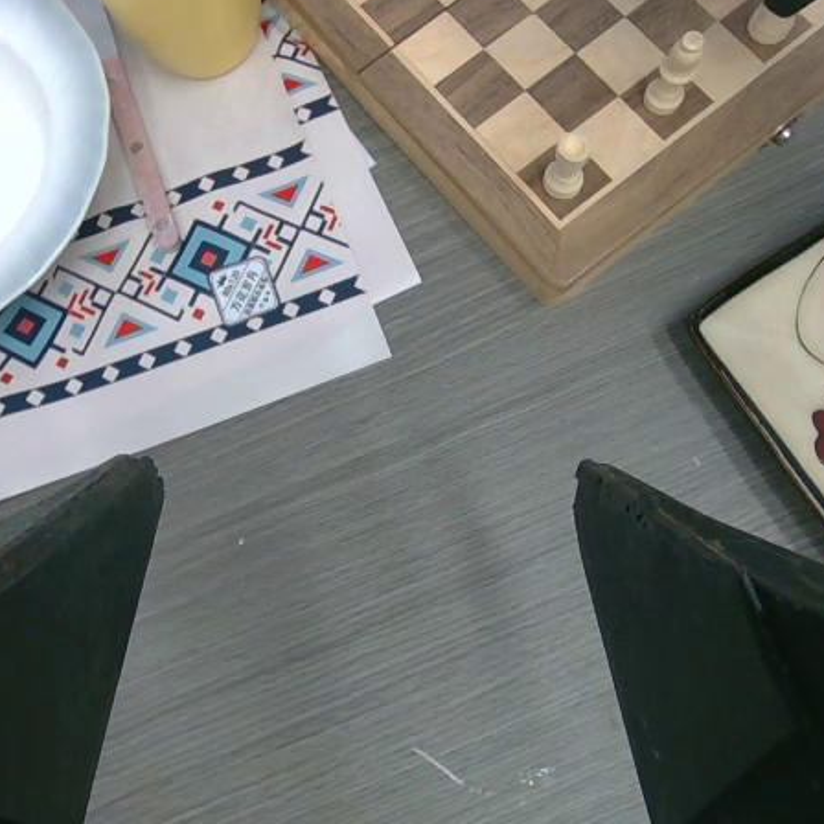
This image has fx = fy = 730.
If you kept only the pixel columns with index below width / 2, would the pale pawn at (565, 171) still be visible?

no

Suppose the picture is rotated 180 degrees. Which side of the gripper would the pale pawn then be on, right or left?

left

